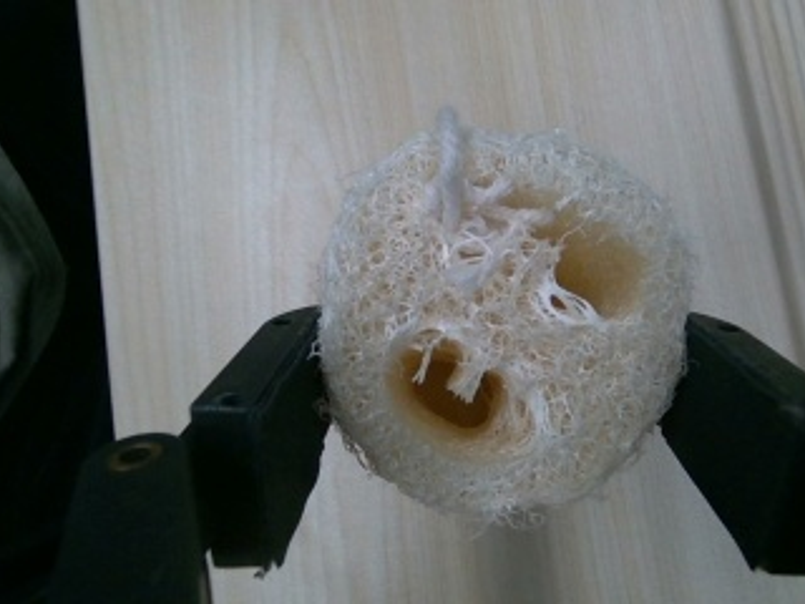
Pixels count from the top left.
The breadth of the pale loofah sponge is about 50 mm.
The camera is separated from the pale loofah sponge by 69 mm.
